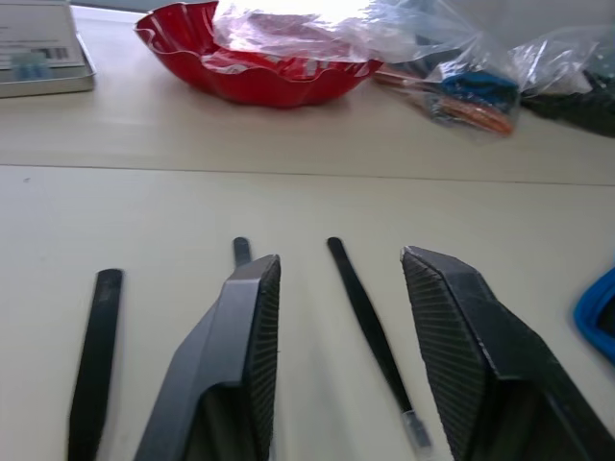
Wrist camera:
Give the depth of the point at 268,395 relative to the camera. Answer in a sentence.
It's 7.0 cm away.
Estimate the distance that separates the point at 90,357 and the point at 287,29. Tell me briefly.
27.3 cm
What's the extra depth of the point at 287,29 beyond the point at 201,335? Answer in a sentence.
That's about 23.5 cm.
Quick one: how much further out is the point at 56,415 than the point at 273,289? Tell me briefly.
Something like 3.3 cm.
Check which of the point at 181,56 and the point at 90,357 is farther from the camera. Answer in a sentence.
That would be the point at 181,56.
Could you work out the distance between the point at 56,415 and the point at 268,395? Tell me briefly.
About 9.0 cm.
